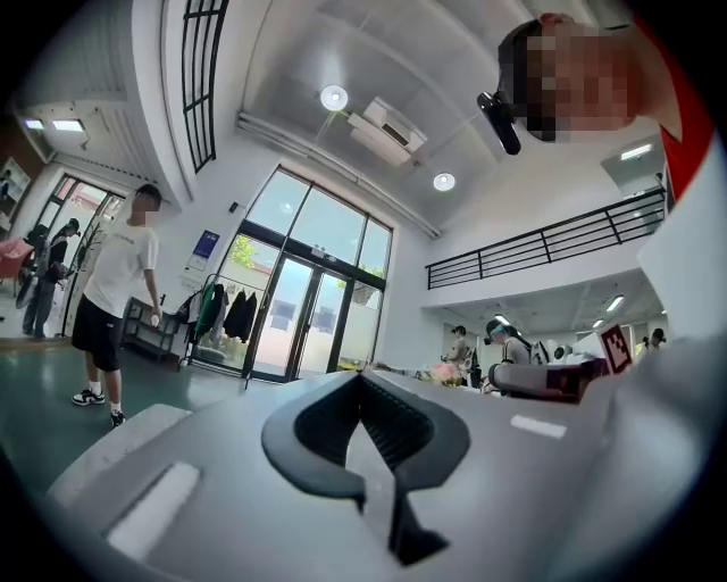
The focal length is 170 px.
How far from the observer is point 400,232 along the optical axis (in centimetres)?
444.7

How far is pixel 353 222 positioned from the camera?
160.59 inches

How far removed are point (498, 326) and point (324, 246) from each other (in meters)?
3.27

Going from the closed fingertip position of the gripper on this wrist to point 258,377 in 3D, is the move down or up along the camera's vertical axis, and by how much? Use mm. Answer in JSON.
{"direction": "down", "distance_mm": 1515}

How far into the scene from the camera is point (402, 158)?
129.19 inches

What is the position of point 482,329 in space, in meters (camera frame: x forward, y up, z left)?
(5.070, -1.363, -4.119)

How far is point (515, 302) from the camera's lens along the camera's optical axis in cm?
316.9

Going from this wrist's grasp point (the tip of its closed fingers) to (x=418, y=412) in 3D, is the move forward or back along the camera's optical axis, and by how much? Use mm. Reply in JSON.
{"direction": "back", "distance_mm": 49}

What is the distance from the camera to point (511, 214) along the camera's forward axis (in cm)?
301.1

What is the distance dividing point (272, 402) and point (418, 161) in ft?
16.51

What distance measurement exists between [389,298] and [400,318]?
0.57m

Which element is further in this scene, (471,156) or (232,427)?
(471,156)

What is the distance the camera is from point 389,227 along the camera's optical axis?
15.117 ft

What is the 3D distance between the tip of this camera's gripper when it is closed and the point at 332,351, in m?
3.46

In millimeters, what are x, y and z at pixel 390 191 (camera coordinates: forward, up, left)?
(4062, 2536, -745)

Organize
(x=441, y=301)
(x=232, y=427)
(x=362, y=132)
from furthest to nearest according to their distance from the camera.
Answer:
(x=441, y=301) → (x=362, y=132) → (x=232, y=427)

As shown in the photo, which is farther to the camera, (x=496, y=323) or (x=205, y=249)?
(x=205, y=249)

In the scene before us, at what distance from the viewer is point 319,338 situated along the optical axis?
325.0 centimetres

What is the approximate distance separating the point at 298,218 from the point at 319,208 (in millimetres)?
606

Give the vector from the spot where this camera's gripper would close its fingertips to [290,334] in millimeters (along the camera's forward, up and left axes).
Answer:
(2880, -793, 1328)

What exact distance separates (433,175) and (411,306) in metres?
3.55

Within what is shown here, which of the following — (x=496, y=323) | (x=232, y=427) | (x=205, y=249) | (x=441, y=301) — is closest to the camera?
(x=232, y=427)

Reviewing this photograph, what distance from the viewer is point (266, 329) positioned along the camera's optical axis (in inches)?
109.47

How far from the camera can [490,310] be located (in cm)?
387.4

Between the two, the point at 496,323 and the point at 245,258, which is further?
the point at 245,258

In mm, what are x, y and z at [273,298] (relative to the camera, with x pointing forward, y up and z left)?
(2909, -167, 1600)

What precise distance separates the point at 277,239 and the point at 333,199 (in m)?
1.75
